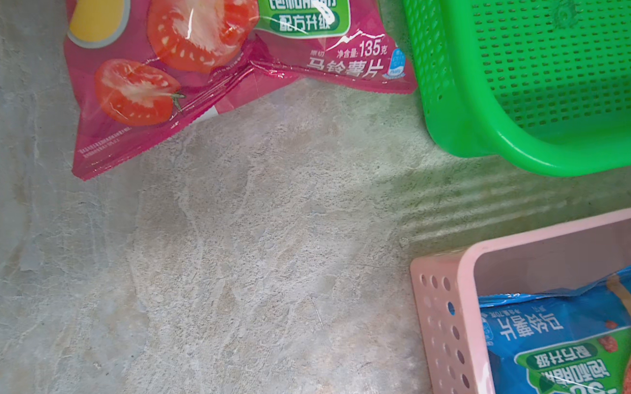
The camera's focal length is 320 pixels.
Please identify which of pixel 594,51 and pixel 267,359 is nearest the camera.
pixel 267,359
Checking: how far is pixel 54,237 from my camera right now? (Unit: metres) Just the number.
0.21
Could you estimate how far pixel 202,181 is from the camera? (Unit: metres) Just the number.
0.23
